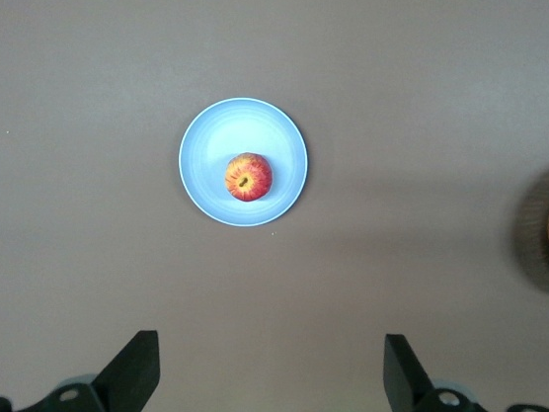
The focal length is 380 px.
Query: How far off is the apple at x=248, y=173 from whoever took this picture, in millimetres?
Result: 557 mm or so.
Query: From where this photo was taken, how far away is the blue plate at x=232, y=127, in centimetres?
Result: 60.0 cm.
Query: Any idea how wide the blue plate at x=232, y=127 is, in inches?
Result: Around 7.9 in across.
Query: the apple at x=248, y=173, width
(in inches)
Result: Just about 2.7 in.
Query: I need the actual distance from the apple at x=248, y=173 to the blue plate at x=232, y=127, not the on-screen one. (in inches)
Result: Roughly 3.6 in.
